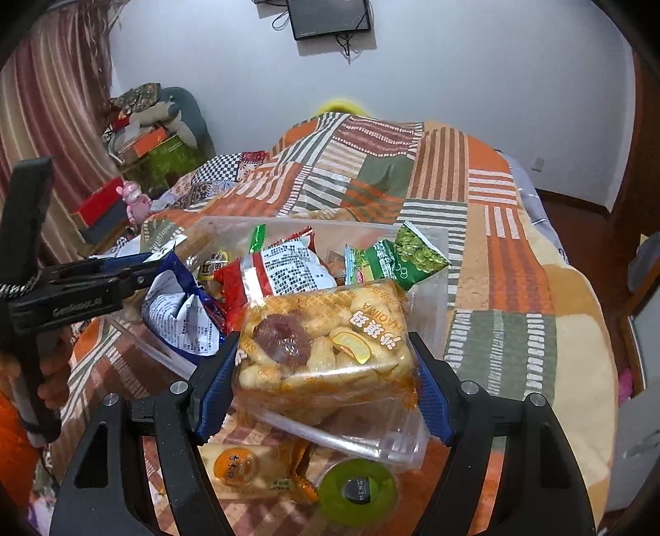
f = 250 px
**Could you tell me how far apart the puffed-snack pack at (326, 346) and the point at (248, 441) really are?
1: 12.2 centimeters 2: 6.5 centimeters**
1

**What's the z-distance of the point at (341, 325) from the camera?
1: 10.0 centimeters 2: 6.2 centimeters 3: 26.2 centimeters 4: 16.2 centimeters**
1

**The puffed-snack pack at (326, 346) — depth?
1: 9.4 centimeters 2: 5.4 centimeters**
1

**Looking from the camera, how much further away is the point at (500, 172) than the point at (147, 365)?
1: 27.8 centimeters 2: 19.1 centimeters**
2

